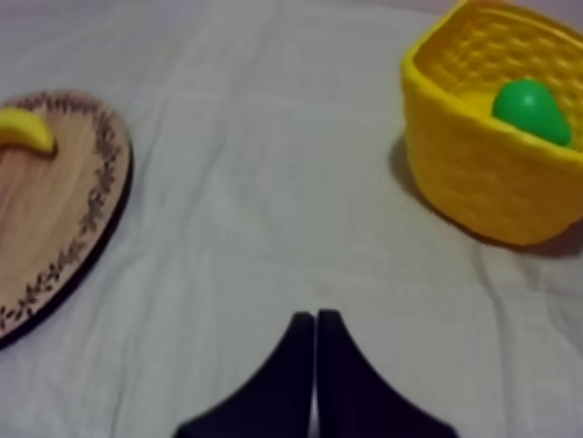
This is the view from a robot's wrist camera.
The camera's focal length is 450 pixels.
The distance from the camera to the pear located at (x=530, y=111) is 34 cm.
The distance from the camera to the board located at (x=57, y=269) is 29 cm.
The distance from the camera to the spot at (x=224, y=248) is 31 cm.
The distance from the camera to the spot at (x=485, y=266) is 30 cm.
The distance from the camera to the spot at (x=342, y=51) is 48 cm.
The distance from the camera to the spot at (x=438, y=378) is 25 cm.
